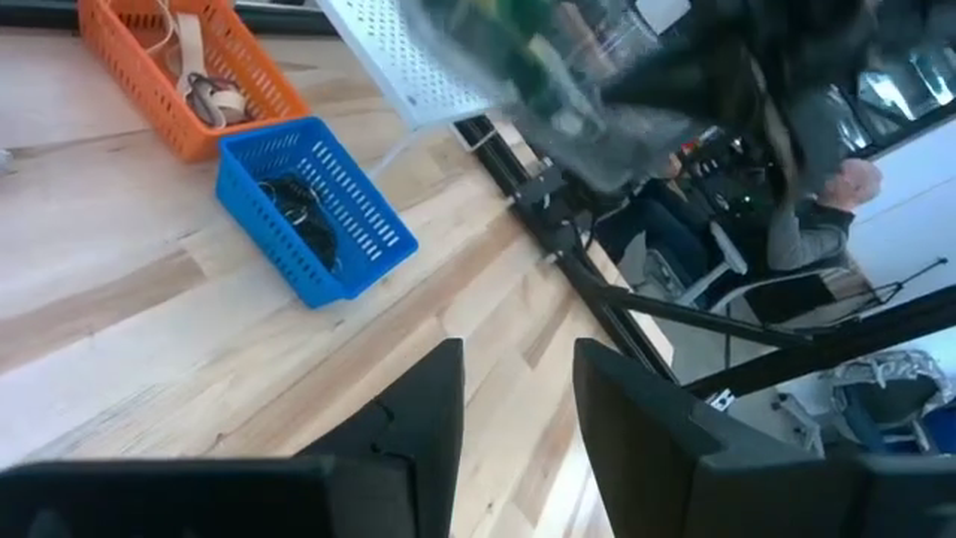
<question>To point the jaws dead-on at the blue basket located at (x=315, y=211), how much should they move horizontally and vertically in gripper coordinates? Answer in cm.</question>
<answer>15.7 cm to the left / 3.9 cm down</answer>
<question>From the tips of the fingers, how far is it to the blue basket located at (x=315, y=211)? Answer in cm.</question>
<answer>~36.1 cm</answer>
